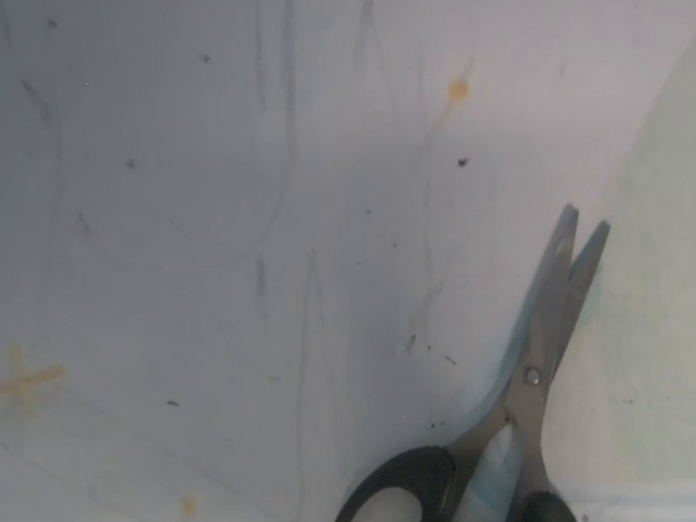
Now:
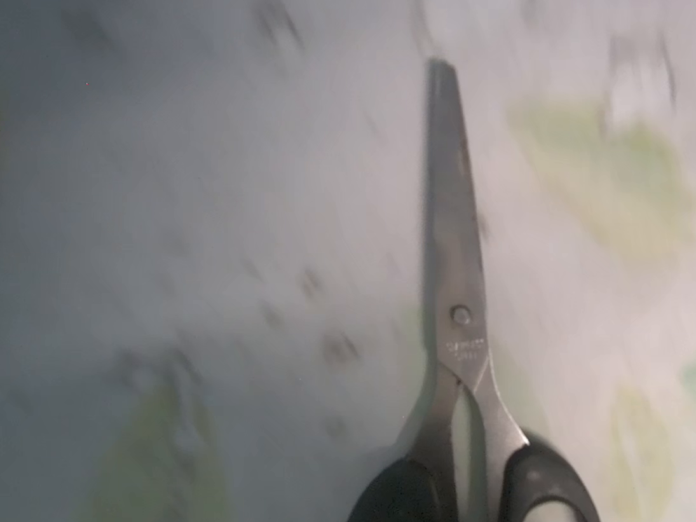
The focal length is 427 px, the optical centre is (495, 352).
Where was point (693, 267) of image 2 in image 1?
out of view
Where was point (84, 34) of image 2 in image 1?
out of view
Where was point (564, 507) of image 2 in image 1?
moved
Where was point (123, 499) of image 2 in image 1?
out of view
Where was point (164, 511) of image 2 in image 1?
out of view
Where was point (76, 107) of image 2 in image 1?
out of view
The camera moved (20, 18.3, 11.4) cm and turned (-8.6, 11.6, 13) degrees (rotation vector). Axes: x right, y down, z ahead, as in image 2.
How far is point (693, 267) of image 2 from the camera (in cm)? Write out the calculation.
Same point in image 1: out of view, so can't triangulate
Estimated depth ≈ 9.1 cm
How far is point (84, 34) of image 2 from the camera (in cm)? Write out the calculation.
Same point in image 1: out of view, so can't triangulate
Estimated depth ≈ 6.3 cm
